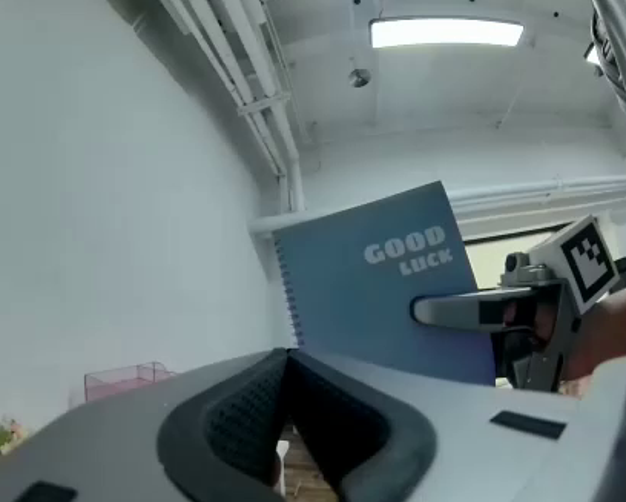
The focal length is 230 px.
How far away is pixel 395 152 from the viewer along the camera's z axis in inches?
89.44

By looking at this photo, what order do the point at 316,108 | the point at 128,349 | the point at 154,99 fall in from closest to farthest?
1. the point at 128,349
2. the point at 154,99
3. the point at 316,108

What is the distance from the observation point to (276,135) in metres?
1.936

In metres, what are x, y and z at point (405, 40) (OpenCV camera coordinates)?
(0.644, -1.330, 1.134)

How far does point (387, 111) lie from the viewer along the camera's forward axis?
2204mm

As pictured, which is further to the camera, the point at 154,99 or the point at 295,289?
the point at 154,99

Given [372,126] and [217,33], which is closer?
[217,33]

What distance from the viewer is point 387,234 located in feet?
0.792

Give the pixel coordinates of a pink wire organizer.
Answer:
(125, 379)

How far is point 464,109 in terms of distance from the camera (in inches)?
85.52

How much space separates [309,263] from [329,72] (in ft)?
7.125

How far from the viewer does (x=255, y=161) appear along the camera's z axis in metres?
2.294

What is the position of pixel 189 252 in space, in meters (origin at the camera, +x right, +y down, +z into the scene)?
(-0.669, 0.014, 1.151)

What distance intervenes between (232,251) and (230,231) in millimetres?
152

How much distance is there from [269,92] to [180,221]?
1.069 m

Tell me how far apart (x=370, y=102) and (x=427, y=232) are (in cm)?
241.0

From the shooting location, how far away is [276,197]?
2.332 metres

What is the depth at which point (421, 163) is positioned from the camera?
2.196 m
